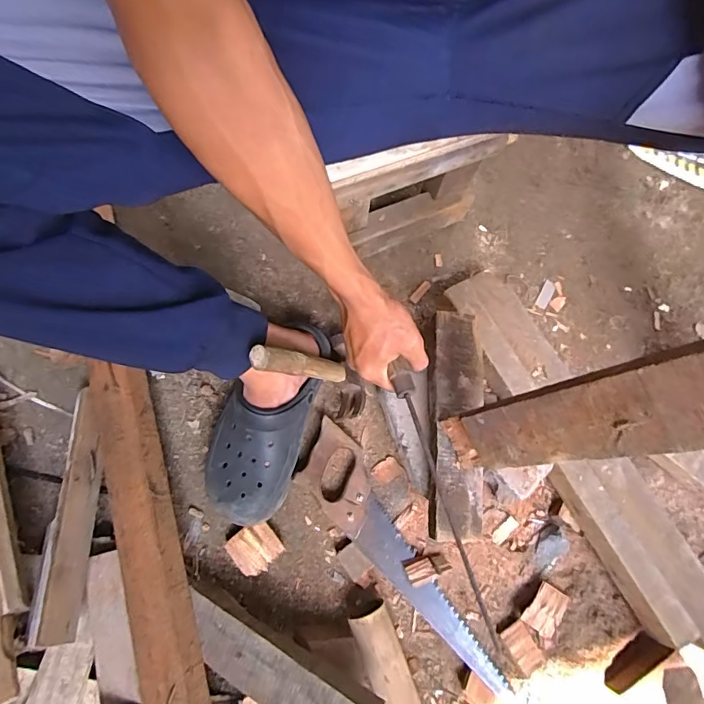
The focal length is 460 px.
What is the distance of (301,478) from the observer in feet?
1.987

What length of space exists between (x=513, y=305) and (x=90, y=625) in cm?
69.9

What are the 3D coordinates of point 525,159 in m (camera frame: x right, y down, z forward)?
(0.305, -0.340, 0.807)

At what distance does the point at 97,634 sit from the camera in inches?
21.39

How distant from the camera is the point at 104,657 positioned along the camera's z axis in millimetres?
540

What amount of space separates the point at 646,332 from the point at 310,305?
54.5cm

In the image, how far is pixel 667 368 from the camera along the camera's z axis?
0.973 ft

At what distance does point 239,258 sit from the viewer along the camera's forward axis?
2.359 ft

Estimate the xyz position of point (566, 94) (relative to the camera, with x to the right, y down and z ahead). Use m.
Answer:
(0.159, -0.191, 0.340)

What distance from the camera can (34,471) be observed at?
62.3 cm

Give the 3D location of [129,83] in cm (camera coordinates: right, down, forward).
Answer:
(-14.8, -17.8, 30.3)

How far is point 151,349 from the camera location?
427mm

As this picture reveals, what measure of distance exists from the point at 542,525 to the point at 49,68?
0.721m

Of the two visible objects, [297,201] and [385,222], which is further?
[385,222]

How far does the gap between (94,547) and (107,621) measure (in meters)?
0.085

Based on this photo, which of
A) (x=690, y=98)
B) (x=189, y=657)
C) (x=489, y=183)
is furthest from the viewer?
(x=489, y=183)

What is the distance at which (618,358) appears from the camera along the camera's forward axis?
72.7 centimetres

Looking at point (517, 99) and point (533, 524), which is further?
point (533, 524)

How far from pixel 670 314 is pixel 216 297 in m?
0.728

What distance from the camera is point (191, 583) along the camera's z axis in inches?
21.64

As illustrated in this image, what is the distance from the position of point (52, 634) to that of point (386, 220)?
2.126 feet

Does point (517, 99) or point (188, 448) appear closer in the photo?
point (517, 99)

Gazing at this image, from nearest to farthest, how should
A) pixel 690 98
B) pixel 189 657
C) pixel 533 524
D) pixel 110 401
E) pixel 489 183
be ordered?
pixel 690 98
pixel 189 657
pixel 110 401
pixel 533 524
pixel 489 183
